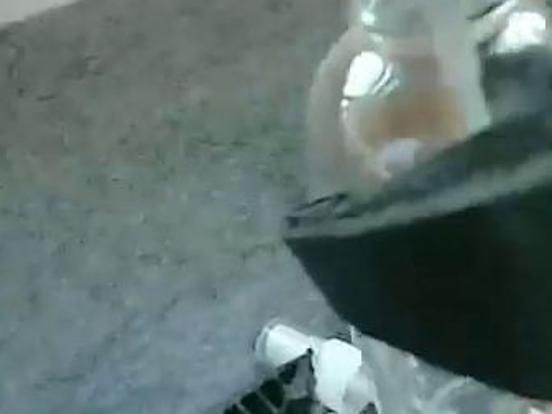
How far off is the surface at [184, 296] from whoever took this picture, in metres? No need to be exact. Estimated at 0.29 meters.
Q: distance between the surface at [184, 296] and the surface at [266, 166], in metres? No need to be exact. About 0.07 meters, straight-line.
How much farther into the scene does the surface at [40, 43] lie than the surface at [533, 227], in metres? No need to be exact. My estimate is 0.36 meters.
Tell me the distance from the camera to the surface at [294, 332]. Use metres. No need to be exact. 0.27 meters or so.
